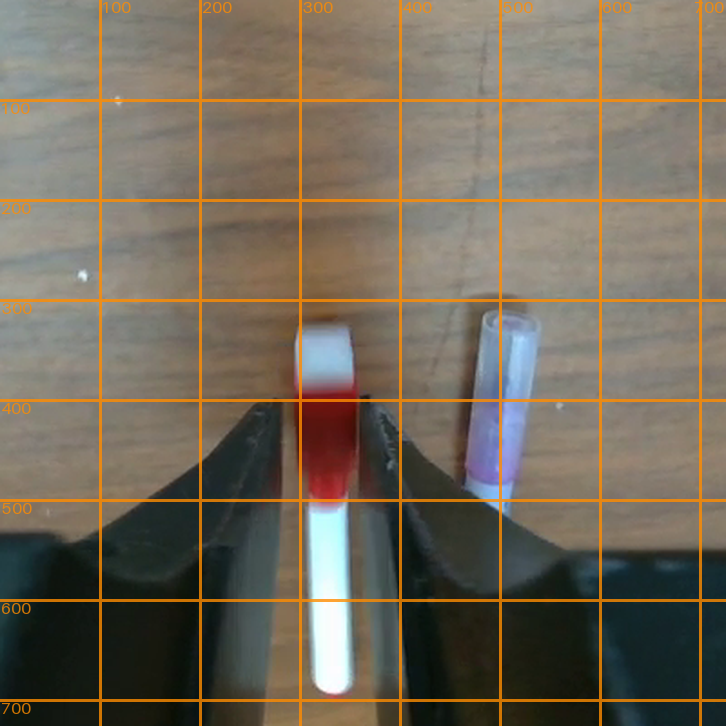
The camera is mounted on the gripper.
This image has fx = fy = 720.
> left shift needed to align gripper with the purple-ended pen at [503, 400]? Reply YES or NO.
NO
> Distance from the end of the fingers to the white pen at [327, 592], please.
around 5.1 centimetres
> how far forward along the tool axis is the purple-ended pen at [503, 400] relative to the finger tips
around 0.7 centimetres
